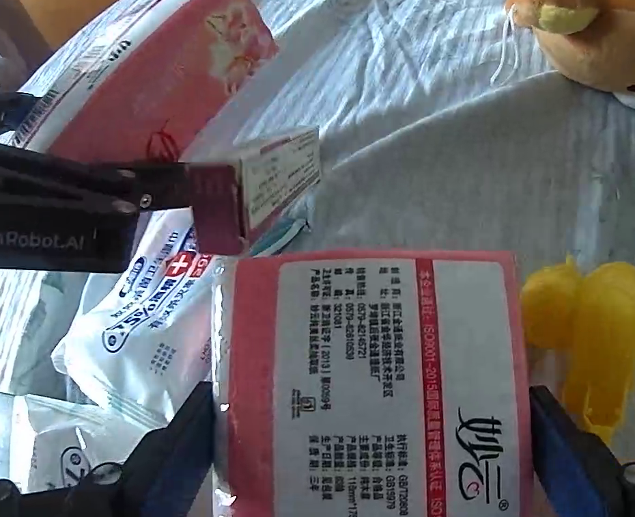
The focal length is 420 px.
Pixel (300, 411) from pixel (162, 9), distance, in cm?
Around 14 cm.
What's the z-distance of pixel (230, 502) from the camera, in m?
It's 0.09 m away.
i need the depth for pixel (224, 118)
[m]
It's about 0.24 m away.
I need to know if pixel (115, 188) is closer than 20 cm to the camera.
Yes.
